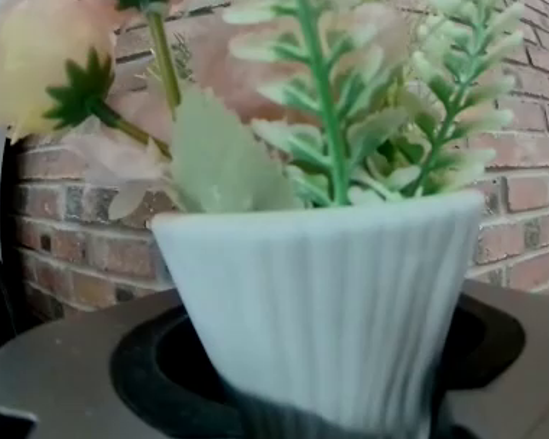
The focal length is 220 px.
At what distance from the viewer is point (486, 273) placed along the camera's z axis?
0.646 feet

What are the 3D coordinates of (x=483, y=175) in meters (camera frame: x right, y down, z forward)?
(0.246, -0.039, 0.184)

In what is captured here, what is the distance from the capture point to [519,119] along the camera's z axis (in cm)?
16.1

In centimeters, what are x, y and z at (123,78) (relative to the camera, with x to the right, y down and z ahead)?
(-22.2, -17.9, 24.3)

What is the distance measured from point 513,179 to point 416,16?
263mm

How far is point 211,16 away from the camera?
0.701 ft

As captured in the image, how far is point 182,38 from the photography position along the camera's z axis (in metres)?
0.224

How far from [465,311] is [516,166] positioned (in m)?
0.281

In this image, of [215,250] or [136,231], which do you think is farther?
[136,231]

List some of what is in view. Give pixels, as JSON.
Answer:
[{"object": "ribbed white pot", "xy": [317, 327]}]

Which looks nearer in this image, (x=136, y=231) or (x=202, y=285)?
(x=202, y=285)

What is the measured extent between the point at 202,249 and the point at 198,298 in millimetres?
20

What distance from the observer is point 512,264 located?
189 mm

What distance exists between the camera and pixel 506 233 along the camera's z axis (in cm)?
18.6

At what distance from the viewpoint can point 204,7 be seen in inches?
8.41

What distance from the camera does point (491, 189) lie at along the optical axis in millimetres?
184

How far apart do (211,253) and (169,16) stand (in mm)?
363
